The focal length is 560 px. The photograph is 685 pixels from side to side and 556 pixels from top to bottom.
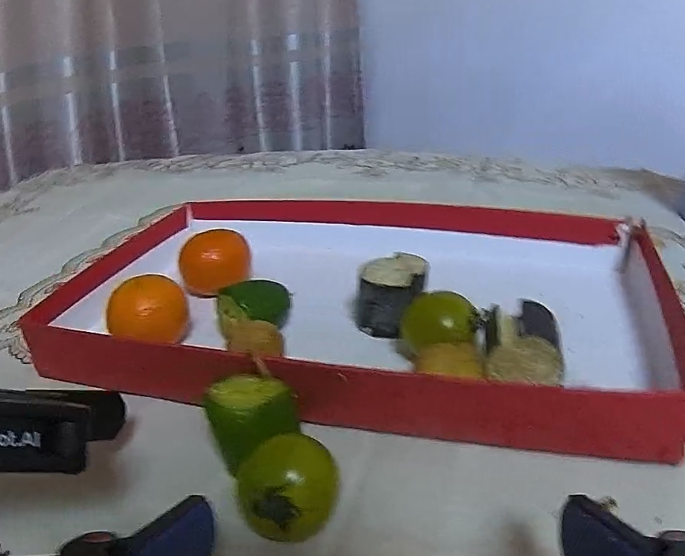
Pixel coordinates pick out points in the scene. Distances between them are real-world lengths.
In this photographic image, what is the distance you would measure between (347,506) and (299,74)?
1.296 metres

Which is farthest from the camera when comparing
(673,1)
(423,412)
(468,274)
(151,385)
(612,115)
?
(612,115)

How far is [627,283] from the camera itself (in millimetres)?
324

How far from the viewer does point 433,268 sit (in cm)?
36.0

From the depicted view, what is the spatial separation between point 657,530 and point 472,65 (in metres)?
1.200

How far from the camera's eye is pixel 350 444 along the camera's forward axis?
217 mm

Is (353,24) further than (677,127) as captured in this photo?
Yes

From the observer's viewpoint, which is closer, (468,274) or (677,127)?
(468,274)

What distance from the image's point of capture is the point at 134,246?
360 mm

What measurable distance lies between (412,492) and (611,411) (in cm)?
7.8

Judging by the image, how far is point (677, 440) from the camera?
18.3cm

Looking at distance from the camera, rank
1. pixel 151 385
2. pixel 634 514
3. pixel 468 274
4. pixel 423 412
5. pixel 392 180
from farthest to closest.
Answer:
pixel 392 180 > pixel 468 274 > pixel 151 385 > pixel 423 412 > pixel 634 514

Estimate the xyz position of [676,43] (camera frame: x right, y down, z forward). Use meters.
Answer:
(0.616, -0.476, 0.894)

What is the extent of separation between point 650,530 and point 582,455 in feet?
0.141

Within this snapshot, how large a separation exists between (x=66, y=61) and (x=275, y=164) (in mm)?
552

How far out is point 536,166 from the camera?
639mm

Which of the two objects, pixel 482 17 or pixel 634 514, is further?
pixel 482 17

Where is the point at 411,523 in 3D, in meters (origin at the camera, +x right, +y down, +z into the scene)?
(0.023, 0.082, 0.178)

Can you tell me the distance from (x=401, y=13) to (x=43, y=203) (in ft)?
3.181

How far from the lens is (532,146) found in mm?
1183

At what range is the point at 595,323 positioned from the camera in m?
0.289

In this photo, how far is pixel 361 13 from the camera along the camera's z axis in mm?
1338

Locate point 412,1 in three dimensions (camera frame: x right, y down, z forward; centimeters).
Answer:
(15.1, -66.0, 123.5)
